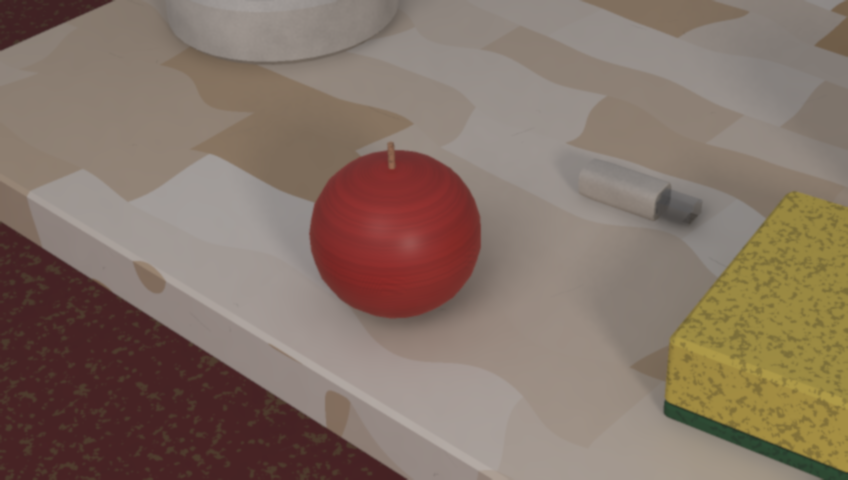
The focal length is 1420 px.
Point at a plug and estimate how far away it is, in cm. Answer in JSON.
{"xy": [637, 193], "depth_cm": 58.2}
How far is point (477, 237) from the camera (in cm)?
52.4
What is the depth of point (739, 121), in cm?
64.9
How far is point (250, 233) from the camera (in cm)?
59.0
